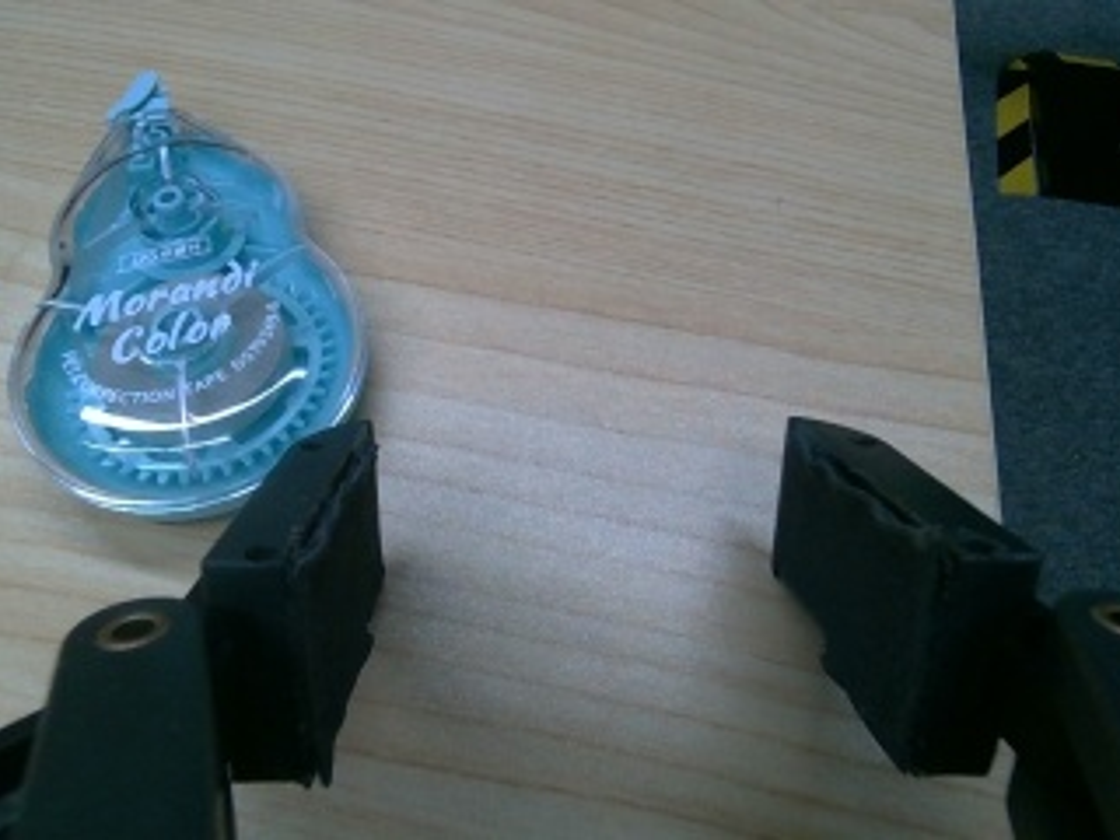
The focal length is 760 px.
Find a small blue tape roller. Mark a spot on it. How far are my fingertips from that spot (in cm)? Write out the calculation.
Where the fingertips would meet: at (573, 463), depth: about 11.2 cm
Small blue tape roller: at (194, 358), depth: about 10.8 cm
Forward = object depth - fingertip depth = 10.8 - 11.2 = -0.4 cm
Right of the fingertips: about -5.4 cm
Down from the fingertips: about -1.5 cm
Straight-line distance = sqrt(forward^2 + right^2 + down^2) = sqrt((-0.4)^2 + (-5.4)^2 + (-1.5)^2) = 5.6 cm
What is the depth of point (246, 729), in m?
0.067
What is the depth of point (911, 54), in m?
0.171
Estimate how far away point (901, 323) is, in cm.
13.2
